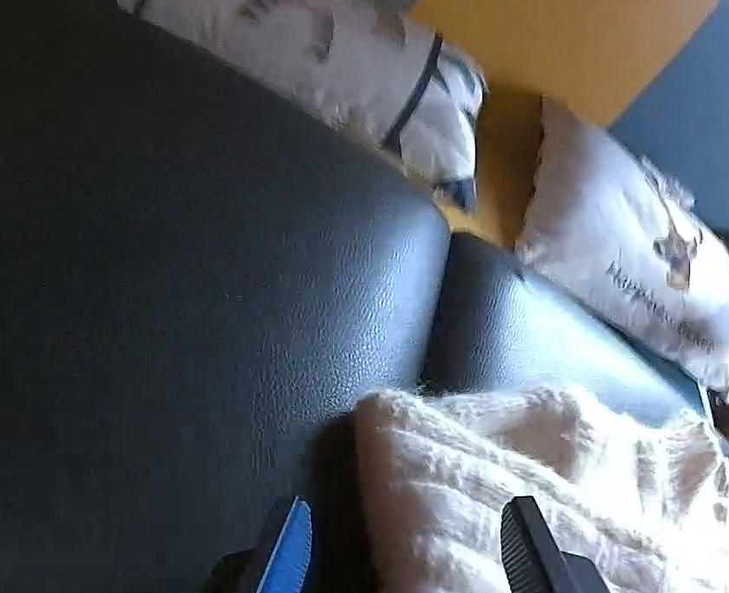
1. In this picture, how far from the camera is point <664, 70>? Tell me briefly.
72.6 centimetres or so.
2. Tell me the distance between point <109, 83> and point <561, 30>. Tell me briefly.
Estimated: 72.3 centimetres.
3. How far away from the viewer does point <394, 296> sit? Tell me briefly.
Maybe 23.8 centimetres.
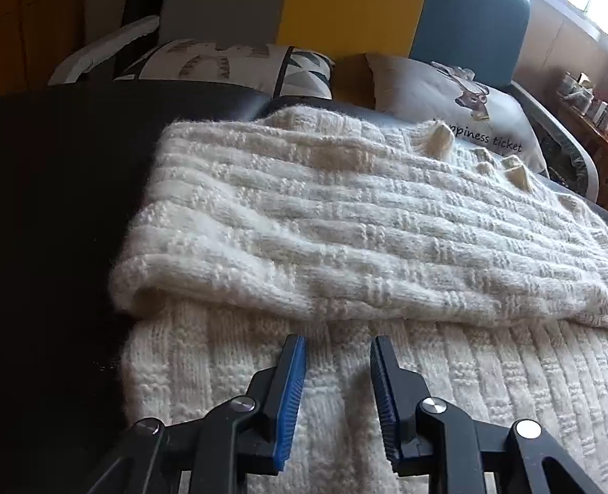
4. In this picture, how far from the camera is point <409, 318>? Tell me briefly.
13.2 centimetres or so.
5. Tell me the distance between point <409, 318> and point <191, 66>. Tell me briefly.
Estimated: 67.2 centimetres.
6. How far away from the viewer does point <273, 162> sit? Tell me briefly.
Maybe 17.2 centimetres.
